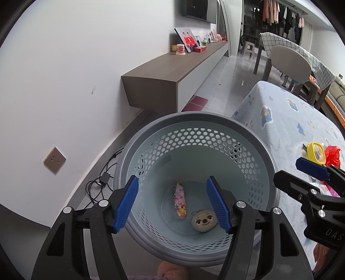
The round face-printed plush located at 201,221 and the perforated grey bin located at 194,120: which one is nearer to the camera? I'd say the perforated grey bin.
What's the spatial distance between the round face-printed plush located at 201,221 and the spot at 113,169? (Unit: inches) 22.1in
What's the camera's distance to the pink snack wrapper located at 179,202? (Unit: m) Looks like 0.369m.
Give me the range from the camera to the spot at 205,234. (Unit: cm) Roughly 29.7cm from the viewpoint.
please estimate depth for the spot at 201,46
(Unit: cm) 96.2cm, roughly.
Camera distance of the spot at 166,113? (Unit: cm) About 66.3cm from the camera.
